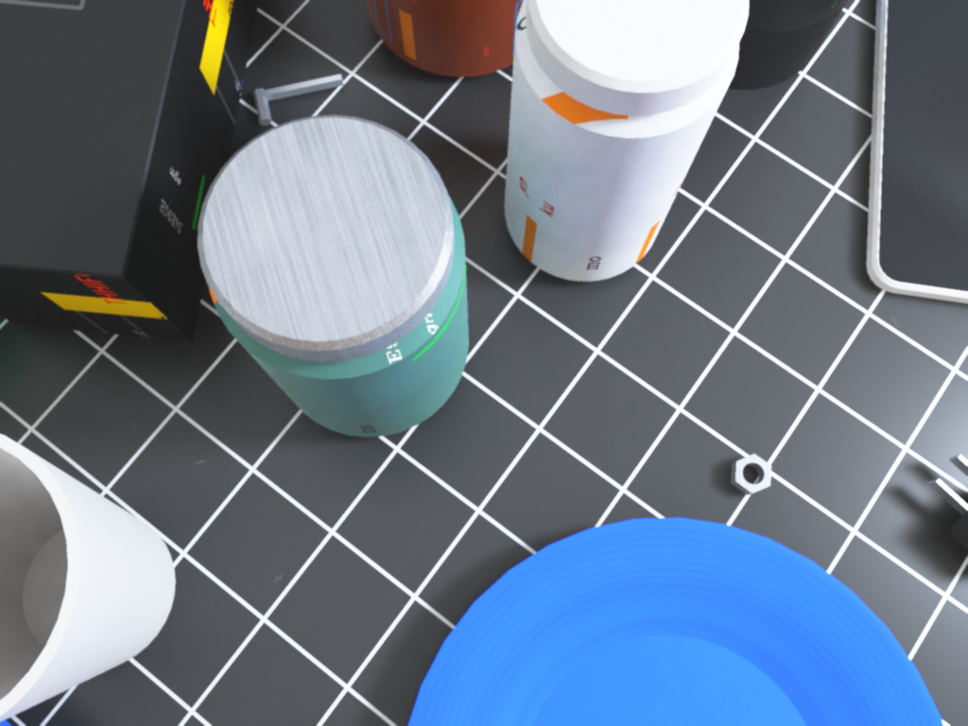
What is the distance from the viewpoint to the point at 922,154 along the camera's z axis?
0.359 metres

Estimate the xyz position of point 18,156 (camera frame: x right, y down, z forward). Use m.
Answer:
(-0.153, -0.068, 0.288)

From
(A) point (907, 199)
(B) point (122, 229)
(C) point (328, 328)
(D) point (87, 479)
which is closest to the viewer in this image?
(C) point (328, 328)

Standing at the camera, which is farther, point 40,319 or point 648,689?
point 40,319

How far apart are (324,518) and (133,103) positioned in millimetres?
159

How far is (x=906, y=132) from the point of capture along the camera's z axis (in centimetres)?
36.2

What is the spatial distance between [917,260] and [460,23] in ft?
0.661

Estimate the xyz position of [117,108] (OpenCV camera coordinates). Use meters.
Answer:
(-0.122, -0.085, 0.293)

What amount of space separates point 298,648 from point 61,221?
16.6 cm

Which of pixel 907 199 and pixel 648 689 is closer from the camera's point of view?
pixel 648 689

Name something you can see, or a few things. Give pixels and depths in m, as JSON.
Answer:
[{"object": "nut", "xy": [761, 470], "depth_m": 0.328}]

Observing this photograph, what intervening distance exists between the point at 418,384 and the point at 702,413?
0.397 feet

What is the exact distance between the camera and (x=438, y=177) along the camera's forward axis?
240mm

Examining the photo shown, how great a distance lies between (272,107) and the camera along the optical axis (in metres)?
0.373

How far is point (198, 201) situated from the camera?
0.336 meters

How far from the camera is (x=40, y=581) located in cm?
31.6

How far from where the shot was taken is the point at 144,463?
332 millimetres

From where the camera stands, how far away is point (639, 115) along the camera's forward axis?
23.7cm
